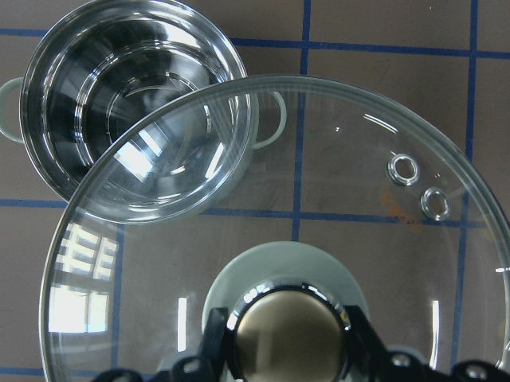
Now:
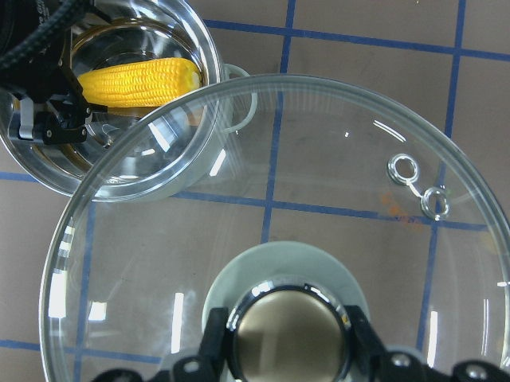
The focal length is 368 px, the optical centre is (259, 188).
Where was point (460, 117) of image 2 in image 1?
[481, 118]
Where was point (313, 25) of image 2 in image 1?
[329, 36]
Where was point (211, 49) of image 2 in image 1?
[238, 67]
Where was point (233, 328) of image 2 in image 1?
moved
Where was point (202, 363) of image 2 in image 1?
on the gripper
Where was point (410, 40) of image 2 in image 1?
[426, 45]
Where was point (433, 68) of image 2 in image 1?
[451, 71]
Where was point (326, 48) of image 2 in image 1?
[343, 58]
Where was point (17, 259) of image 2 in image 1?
hidden
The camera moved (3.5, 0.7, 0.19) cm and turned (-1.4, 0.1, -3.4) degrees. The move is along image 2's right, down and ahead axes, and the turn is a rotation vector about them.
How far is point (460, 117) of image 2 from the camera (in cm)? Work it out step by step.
Match in image 1: (481, 118)
Lens distortion: small
With the camera's turn undone = (481, 118) rotated by (1.4, -0.1, 3.4) degrees = (485, 122)
Shift in x = 485 − 460 = 25 px
Pixels from centre = 485 − 259 = 226 px
Depth = (focal length × move right − pixels from centre × move ahead) / shift = (368 × 3.5 − 226 × 0.19) / 25 = (1288 − 42.94) / 25 = 1245.06 / 25 = 49.8 cm
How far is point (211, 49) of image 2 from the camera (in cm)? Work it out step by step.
Match in image 1: (238, 67)
Lens distortion: small
With the camera's turn undone = (238, 67) rotated by (1.4, -0.1, 3.4) degrees = (245, 56)
Shift in x = 245 − 211 = 34 px
Pixels from centre = 245 − 259 = -14 px
Depth = (focal length × move right − pixels from centre × move ahead) / shift = (368 × 3.5 − (-14) × 0.19) / 34 = (1288 − (-2.66)) / 34 = 1290.66 / 34 = 38.0 cm
